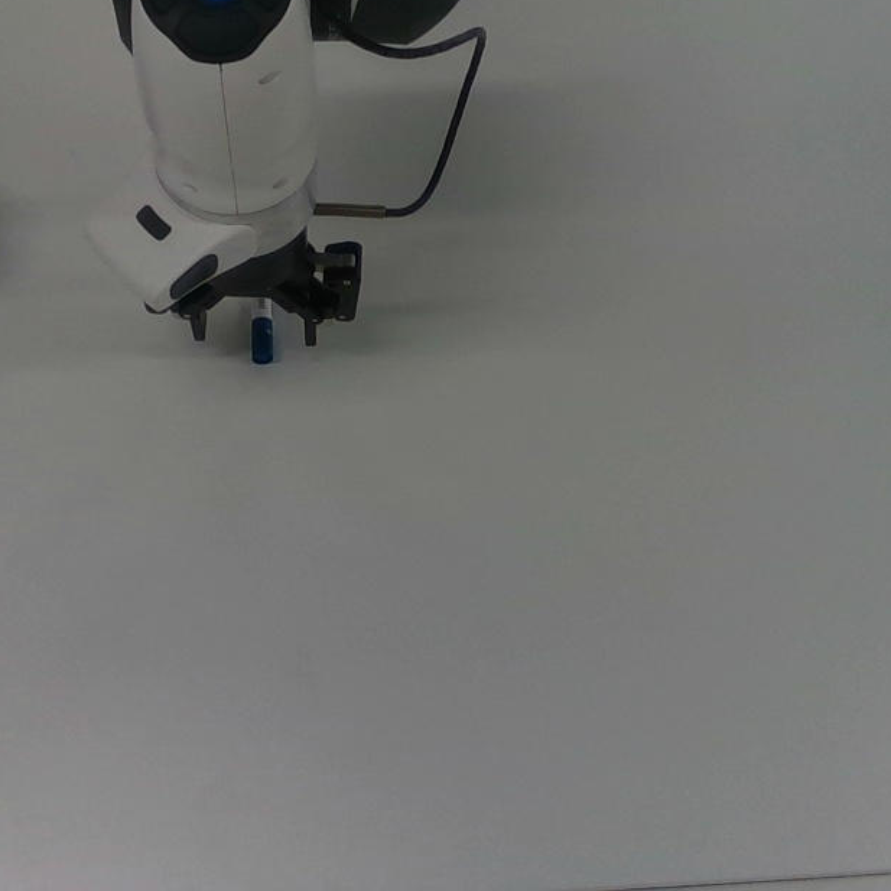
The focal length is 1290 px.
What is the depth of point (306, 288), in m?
0.826
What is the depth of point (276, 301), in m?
0.806
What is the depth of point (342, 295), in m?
0.805
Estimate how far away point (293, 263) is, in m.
0.754
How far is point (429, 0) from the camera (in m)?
0.647
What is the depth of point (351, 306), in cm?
82.2
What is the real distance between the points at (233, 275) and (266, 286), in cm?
2.5
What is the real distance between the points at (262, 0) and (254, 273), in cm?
20.4
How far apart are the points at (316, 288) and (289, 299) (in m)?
0.041
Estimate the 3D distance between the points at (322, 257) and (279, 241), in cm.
9.3
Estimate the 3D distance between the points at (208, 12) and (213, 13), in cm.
0.2
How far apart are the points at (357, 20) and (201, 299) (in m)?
0.223
